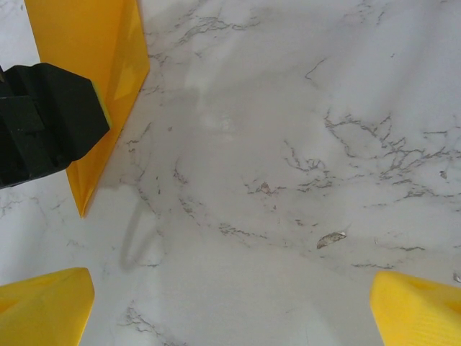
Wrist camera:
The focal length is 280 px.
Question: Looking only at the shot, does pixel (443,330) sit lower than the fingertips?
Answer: Yes

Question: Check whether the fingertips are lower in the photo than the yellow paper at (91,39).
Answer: Yes

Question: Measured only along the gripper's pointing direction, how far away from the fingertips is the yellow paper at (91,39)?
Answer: Approx. 7.3 in

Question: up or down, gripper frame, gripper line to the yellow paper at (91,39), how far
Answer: Up by 3.0 in

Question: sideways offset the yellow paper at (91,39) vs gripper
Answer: Left by 4.6 in

